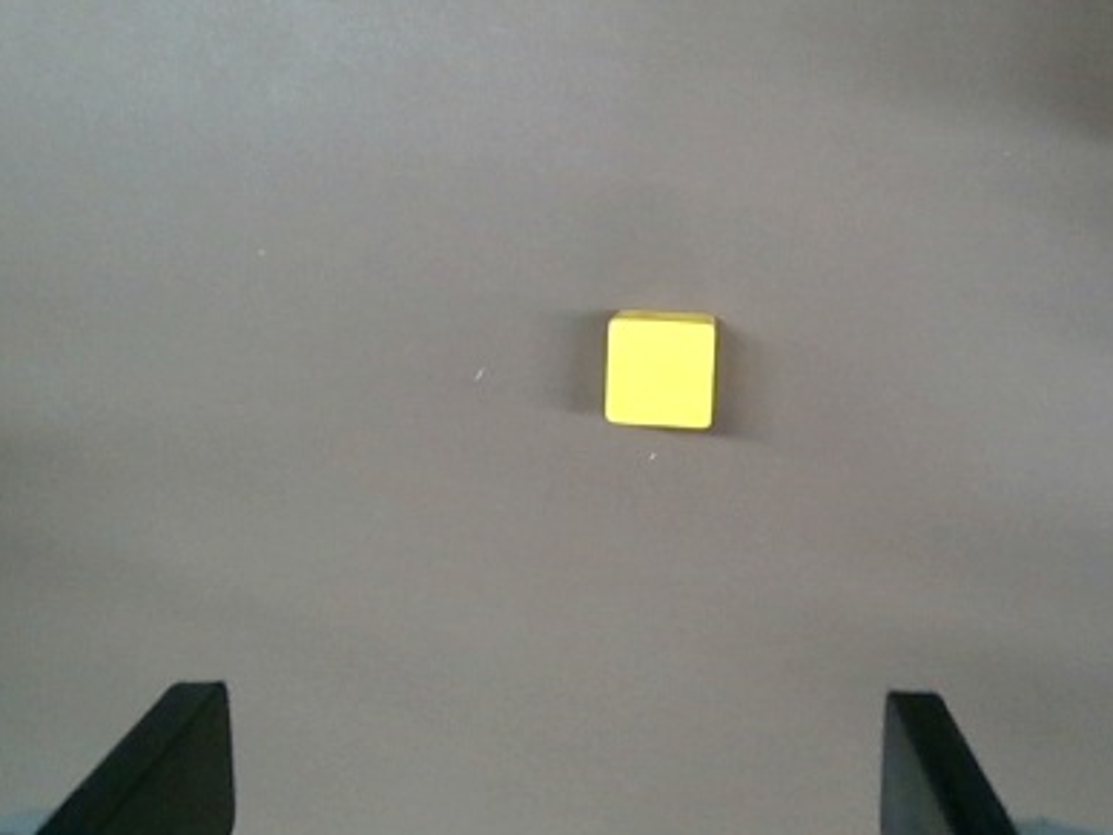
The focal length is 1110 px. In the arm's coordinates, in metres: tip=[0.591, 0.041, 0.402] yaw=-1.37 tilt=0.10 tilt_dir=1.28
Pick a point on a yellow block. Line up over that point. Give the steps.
Yellow block: pixel (664, 354)
Spot straight below the gripper: (679, 388)
Gap right in the image ≈ -0.008 m
Gap up in the image ≈ 0.017 m
Image right, in the arm's axes = (cos(yaw), sin(yaw)) = (cos(-1.37), sin(-1.37)) = (0.199, -0.980)
Image up, in the arm's axes = (-sin(yaw), cos(yaw)) = (0.980, 0.199)
Move = gap right × image right + gap up × image up = -0.008 × (0.199, -0.980) + 0.017 × (0.980, 0.199) = (0.015, 0.011) m
Goal = tip + move = (0.591, 0.041) + (0.015, 0.011) = (0.606, 0.052) m
Length of the move = √(0.015² + 0.011²) = 0.019 m
Already lined up (within 0.02 m)? 0.019 < 0.02, so yes
